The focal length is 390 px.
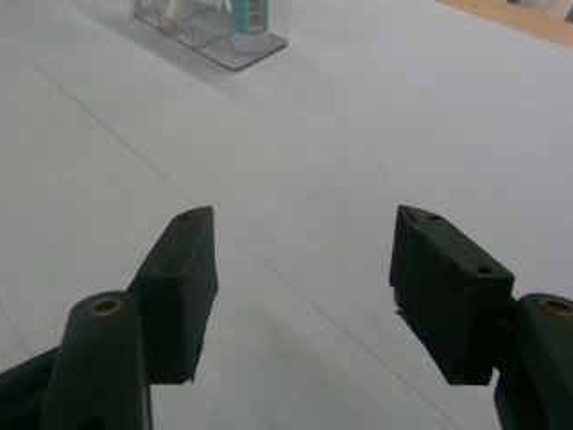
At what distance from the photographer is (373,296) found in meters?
0.168

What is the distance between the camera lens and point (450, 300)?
0.252ft

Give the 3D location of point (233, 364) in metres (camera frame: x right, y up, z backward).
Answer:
(-0.020, -0.057, -0.147)

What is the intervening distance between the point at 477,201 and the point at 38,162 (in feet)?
0.774

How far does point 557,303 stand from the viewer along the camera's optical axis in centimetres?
6.7

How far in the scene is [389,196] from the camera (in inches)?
8.03

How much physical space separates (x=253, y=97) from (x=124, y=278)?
0.142 meters

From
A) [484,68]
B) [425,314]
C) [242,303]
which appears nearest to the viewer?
[425,314]

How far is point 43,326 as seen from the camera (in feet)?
0.497

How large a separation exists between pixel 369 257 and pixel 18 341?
0.492ft

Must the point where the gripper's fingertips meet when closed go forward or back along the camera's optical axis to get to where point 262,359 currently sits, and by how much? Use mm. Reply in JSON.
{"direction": "forward", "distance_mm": 36}

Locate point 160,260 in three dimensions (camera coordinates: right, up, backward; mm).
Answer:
(-24, -9, -73)

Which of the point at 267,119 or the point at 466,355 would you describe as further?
the point at 267,119

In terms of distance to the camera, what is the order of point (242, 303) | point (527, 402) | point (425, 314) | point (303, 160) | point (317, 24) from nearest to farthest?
point (527, 402)
point (425, 314)
point (242, 303)
point (303, 160)
point (317, 24)

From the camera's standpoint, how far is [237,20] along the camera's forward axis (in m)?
0.251

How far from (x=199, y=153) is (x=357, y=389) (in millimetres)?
143

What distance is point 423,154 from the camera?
8.83 inches

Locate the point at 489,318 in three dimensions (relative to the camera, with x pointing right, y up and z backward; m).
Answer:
(0.037, -0.019, -0.072)

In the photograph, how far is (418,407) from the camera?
0.142m

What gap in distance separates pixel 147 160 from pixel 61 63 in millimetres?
126

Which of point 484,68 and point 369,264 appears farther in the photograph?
point 484,68

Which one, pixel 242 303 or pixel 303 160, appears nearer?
pixel 242 303

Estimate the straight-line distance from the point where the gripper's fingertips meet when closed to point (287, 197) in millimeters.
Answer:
88

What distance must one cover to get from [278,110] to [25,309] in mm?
171

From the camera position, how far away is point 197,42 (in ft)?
0.921

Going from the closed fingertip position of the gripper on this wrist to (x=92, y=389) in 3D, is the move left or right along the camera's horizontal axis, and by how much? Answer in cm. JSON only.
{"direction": "left", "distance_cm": 2.9}

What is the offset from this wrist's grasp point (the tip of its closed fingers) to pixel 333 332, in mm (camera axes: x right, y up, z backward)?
(15, -41, -45)
